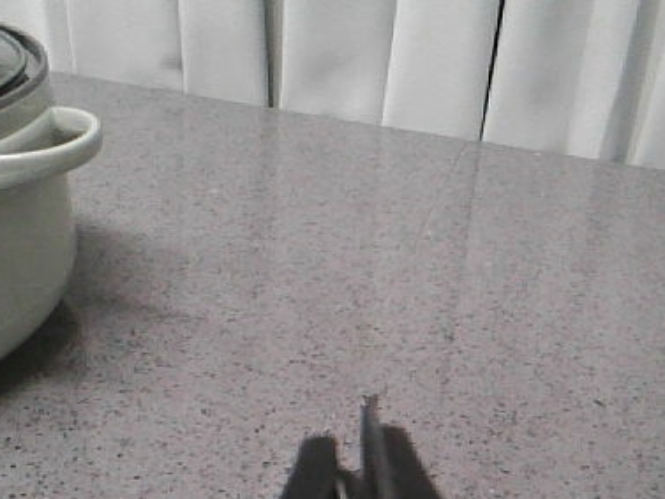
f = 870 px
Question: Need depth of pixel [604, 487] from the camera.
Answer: Looks like 0.377 meters.

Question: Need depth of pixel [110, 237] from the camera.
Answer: Looks like 0.558 meters.

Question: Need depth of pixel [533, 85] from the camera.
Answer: Looks like 0.729 meters.

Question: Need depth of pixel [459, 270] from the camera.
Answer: Looks like 0.546 meters.

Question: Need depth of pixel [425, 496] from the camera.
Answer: Looks like 0.094 meters.

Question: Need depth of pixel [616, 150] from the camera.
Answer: Looks like 0.739 meters.

